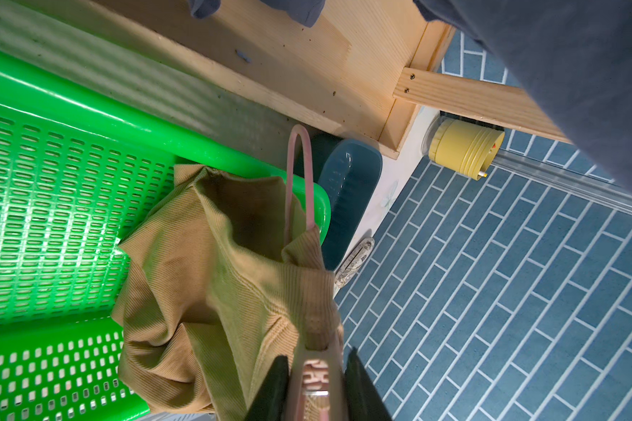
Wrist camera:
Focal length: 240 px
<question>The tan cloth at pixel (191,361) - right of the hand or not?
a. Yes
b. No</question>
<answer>b</answer>
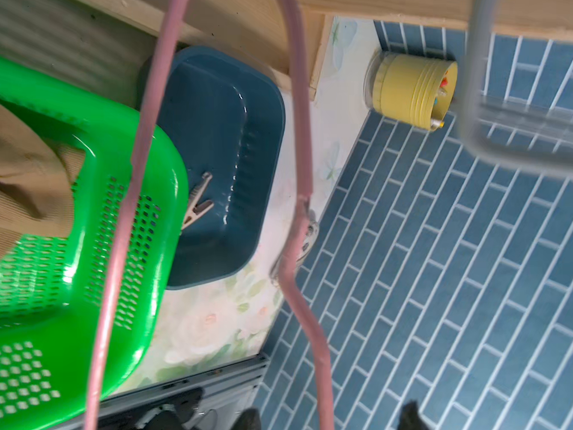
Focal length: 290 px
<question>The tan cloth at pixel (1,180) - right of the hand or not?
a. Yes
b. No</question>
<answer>b</answer>
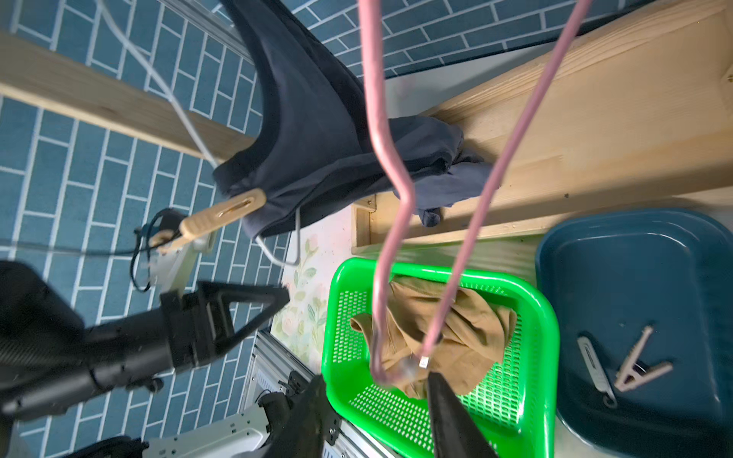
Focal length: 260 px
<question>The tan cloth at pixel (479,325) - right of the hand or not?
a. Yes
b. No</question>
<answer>a</answer>
